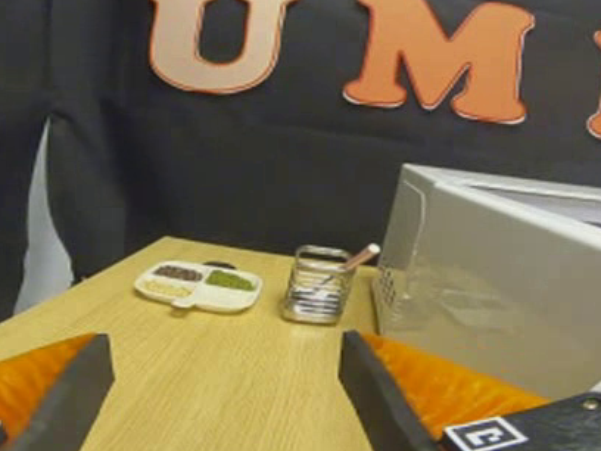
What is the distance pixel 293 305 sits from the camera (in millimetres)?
622

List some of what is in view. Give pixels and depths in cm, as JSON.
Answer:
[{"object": "metal cup", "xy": [314, 283], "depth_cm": 62.5}, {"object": "divided white dish", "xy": [198, 288], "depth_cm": 63.9}, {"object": "wooden table", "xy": [205, 444], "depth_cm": 33.4}]

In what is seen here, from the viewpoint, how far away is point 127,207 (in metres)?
1.063

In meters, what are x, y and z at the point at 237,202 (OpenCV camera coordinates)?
(-0.127, -0.052, 0.952)

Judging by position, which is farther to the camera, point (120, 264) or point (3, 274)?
point (3, 274)

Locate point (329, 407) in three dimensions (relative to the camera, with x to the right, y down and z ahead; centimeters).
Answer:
(3.3, 19.7, 42.1)

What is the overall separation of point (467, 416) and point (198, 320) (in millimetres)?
490

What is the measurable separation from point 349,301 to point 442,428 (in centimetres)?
61.7

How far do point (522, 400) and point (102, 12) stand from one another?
115.1 centimetres

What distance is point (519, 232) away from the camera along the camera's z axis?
337mm

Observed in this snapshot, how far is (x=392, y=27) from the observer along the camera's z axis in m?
0.833

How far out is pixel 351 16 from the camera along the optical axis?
840mm

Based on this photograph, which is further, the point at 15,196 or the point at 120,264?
the point at 15,196

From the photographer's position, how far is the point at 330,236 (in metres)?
0.952

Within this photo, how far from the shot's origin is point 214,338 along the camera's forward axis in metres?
0.525

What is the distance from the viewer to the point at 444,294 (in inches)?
17.02

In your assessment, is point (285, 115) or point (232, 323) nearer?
point (232, 323)

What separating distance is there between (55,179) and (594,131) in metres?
1.200
